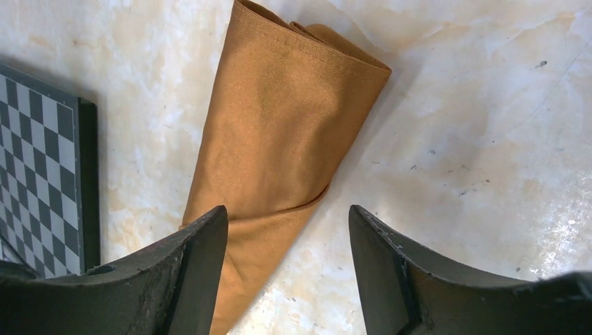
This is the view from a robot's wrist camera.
Prompt: Is the gap between the camera and the spot at pixel x=439, y=174 smaller than 7 cm?
Response: No

Prompt: Is the gap between the camera and the spot at pixel x=225, y=62 smaller than 7 cm?
Response: No

Prompt: Is the gap between the camera and the spot at pixel x=544, y=37 smaller than 5.4 cm?
Response: No

Prompt: Is the gap between the camera and the spot at pixel x=237, y=61 smaller than 10 cm?
Response: No

Prompt: Is the gap between the camera and the spot at pixel x=488, y=195 smaller than 19 cm?
Response: Yes

Prompt: Is the gap between the camera and the spot at pixel x=401, y=162 smaller than 40 cm?
Response: Yes

Prompt: How far back from the lens is the spot at pixel x=264, y=13 (cm)? Round it.
Response: 15 cm.

